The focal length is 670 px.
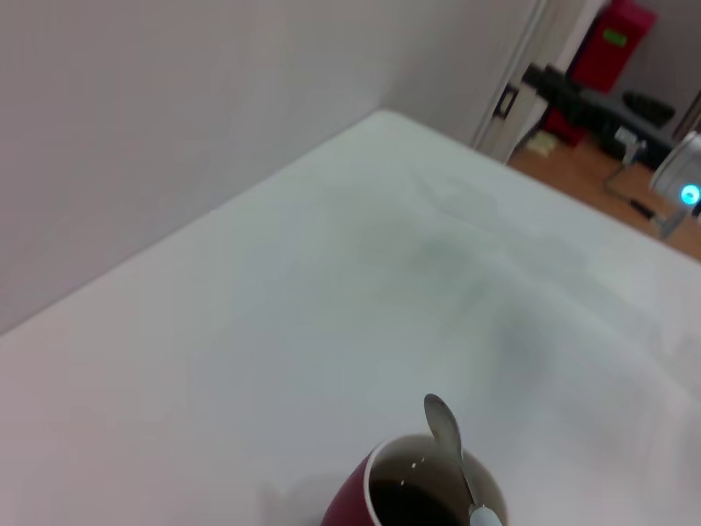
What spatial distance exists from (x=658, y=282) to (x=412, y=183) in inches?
11.35

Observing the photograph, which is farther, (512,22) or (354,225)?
(512,22)

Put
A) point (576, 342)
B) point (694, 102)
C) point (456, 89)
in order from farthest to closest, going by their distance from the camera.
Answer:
point (694, 102) → point (456, 89) → point (576, 342)

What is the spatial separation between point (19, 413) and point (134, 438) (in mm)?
68

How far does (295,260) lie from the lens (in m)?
0.58

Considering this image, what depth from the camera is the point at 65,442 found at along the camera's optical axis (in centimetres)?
39.4

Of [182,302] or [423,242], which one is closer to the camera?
[182,302]

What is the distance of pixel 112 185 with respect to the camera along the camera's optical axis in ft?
1.51

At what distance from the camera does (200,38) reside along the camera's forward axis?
0.46 meters

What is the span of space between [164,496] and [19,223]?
0.18 m

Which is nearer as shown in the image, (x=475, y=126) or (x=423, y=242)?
(x=423, y=242)

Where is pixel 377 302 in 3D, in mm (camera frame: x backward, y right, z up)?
(-569, 29, -32)

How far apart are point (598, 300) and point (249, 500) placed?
425mm

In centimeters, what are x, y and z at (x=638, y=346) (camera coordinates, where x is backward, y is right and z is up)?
(-63.0, 27.5, -7.6)

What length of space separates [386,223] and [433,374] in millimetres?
197

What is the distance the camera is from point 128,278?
50.9 centimetres

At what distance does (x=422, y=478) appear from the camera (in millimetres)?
391

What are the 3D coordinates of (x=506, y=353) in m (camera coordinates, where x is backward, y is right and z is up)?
(-0.567, 0.138, -0.074)

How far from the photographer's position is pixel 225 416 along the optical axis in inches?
17.25

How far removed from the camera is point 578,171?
7.702 feet

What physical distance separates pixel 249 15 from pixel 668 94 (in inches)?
93.21

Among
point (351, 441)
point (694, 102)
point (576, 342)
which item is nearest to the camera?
point (351, 441)

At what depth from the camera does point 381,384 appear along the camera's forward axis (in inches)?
19.64
